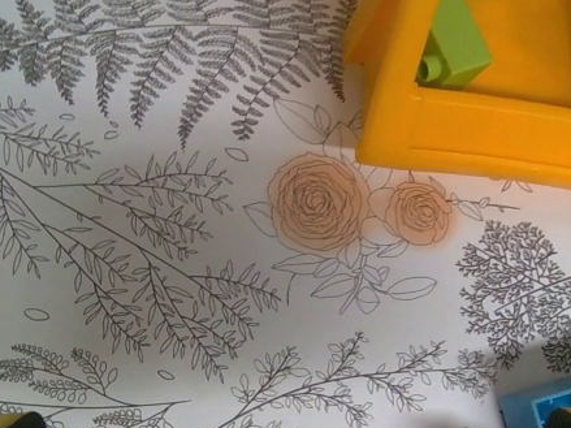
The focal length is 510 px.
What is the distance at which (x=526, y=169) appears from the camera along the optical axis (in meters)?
0.184

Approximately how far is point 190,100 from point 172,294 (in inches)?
2.94

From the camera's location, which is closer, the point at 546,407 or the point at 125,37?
the point at 546,407

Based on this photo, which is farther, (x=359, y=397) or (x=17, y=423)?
(x=359, y=397)

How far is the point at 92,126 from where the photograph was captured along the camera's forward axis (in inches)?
7.39

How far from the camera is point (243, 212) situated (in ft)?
0.622

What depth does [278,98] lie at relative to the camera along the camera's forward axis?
205 millimetres

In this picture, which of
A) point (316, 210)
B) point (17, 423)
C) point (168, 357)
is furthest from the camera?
point (316, 210)

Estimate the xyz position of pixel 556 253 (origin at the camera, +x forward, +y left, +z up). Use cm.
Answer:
(21.0, -11.3, -1.6)

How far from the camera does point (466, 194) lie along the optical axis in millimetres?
209

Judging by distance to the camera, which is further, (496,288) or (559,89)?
(559,89)

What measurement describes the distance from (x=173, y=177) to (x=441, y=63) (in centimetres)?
10.6

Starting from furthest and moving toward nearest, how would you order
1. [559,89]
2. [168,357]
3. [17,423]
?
[559,89] → [168,357] → [17,423]

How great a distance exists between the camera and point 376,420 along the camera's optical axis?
17.7cm

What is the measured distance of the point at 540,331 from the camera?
0.653ft

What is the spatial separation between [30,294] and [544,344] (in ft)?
0.633

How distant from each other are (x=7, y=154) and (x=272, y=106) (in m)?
0.098

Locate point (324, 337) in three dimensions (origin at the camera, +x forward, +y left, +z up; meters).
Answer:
(0.182, -0.014, -0.045)

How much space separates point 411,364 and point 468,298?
36 millimetres

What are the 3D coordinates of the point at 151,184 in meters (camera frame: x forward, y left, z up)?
(0.186, 0.049, 0.011)

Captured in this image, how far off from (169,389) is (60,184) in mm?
82

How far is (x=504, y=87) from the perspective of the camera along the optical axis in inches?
8.84

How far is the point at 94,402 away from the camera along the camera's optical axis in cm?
16.2
